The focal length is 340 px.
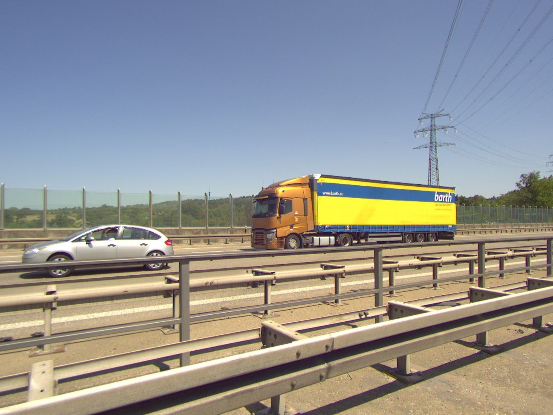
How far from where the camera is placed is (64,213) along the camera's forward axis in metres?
19.8

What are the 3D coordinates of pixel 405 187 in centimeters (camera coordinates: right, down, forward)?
(870, -126, 2348)

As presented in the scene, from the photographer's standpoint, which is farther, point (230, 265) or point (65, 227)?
point (65, 227)

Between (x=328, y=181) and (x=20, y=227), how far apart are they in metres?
17.6

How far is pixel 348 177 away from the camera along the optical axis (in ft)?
67.3

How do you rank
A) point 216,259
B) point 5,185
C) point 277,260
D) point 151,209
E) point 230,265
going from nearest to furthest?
1. point 230,265
2. point 216,259
3. point 277,260
4. point 5,185
5. point 151,209

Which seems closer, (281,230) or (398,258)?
(398,258)

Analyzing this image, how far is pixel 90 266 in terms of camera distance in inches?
429

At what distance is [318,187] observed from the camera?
63.9 ft

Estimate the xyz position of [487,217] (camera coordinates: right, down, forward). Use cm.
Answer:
(2828, 132, 4692)

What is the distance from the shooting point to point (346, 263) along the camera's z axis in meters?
6.13

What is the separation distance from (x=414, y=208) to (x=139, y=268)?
19.5 meters

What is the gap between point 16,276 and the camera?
345 inches

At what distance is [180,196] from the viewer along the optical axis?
23.7m

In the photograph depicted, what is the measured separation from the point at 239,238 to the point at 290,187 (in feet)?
25.6

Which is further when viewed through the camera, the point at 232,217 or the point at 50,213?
the point at 232,217

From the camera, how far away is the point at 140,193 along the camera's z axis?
22.3 metres

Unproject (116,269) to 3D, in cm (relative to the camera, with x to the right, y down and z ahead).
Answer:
(-487, 182, 1017)

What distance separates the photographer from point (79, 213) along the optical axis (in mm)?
20159

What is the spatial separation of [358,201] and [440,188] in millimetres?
8571

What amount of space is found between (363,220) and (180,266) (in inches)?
534

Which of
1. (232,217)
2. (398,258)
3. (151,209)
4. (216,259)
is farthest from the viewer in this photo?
(232,217)

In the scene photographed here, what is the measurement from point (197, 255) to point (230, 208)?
48.8 ft
